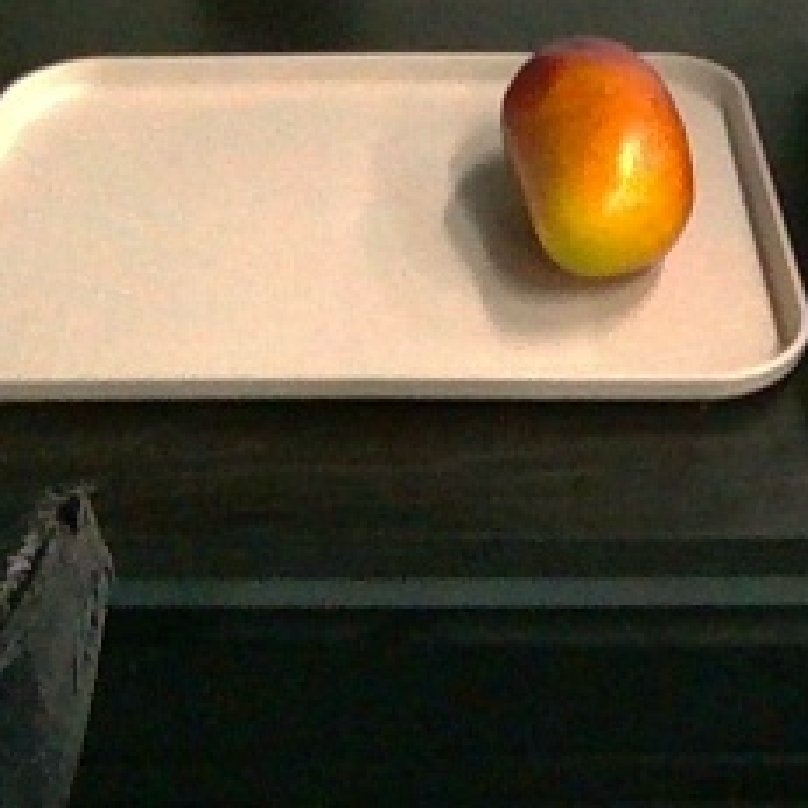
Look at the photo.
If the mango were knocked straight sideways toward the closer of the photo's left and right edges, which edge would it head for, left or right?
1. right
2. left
1. right
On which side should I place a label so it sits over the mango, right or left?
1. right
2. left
1. right
